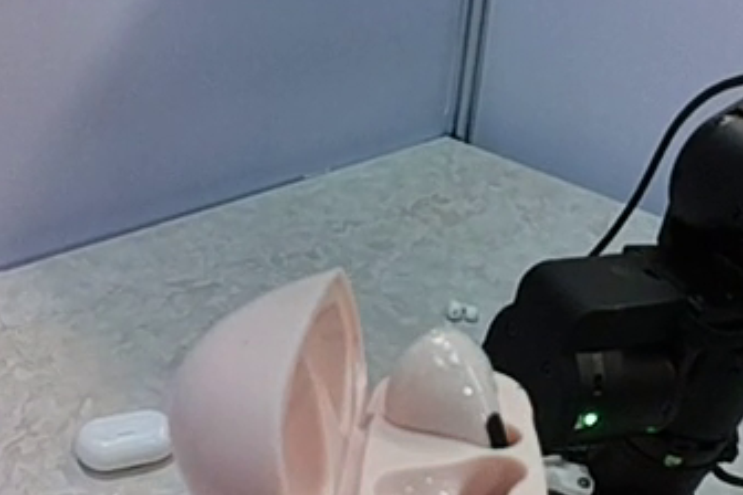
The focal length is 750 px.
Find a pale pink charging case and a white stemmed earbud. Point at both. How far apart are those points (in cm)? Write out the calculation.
Pale pink charging case: at (295, 460), depth: about 6.7 cm
White stemmed earbud: at (441, 392), depth: about 8.1 cm
Difference in the image plane: about 1.4 cm
Depth difference = 8.1 - 6.7 = 1.4 cm
Distance = sqrt(difference in the image plane^2 + depth difference^2) = sqrt(1.4^2 + 1.4^2) = 2.0 cm
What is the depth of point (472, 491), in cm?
7.3
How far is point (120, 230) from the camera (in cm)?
72.4
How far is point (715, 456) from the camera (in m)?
0.292
